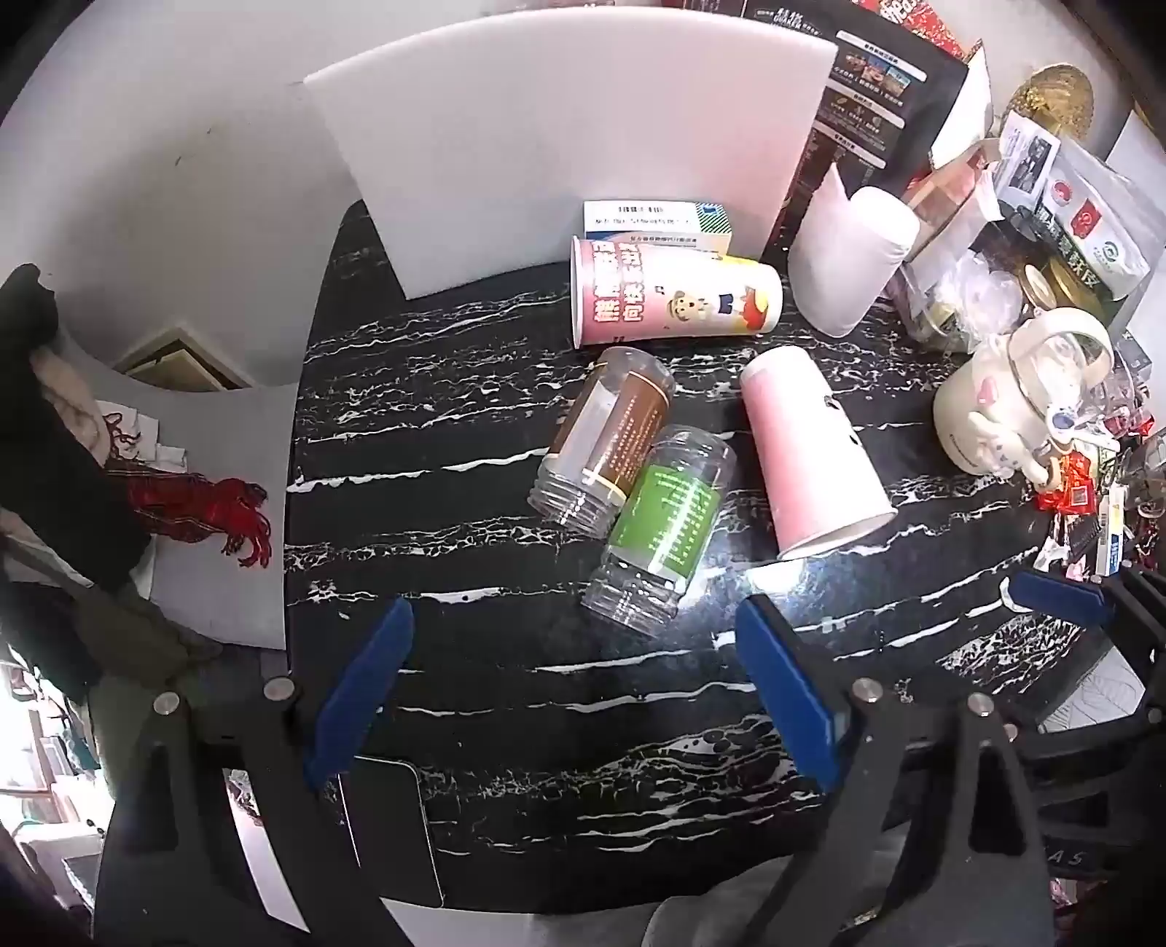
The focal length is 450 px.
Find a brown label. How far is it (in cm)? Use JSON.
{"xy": [641, 406], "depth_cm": 28.4}
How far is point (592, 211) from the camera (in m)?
0.323
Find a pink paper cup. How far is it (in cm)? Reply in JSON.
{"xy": [629, 291], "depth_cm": 29.6}
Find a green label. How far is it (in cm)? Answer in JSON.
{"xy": [665, 521], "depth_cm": 25.7}
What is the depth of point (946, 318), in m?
0.294
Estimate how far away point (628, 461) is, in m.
0.279
